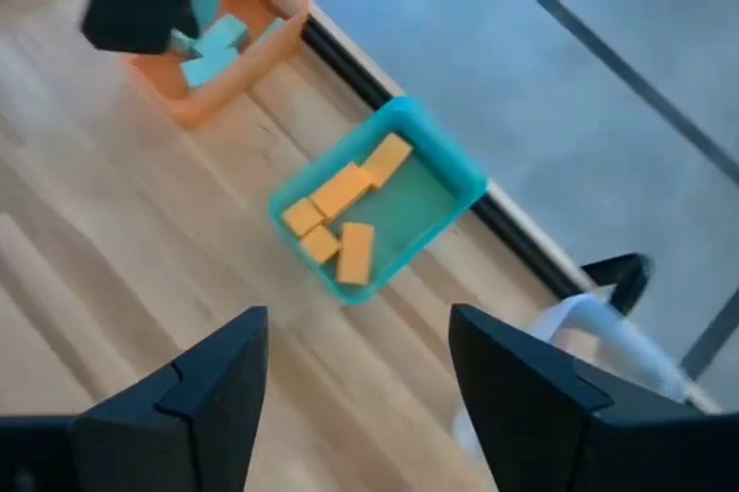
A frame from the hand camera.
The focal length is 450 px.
(1) What's the fingertip-to-target distance if the target is the teal bin at (437, 185), in cm? Use a full sentence.
Solution: The gap between the jaw tips and the teal bin at (437, 185) is about 40.3 cm.
(2) What depth would a depth sensor at the camera report for the orange bar block at (348, 185), in cm? Use a full sentence.
Solution: Relative to the camera, the orange bar block at (348, 185) sits at a depth of 44.8 cm.
(3) Give the along-axis distance from the fingertip plane to the plain wood block at (303, 217). (in cm) Use a full sentence.
Solution: Along the tool axis, the plain wood block at (303, 217) sits beyond the tool tip by 32.3 cm.
(4) Identify whether the plain wood block at (303, 217) is left or right of the gripper in the image. Use a full sentence.
Solution: Aligning the TCP with the plain wood block at (303, 217) requires a shift to the left.
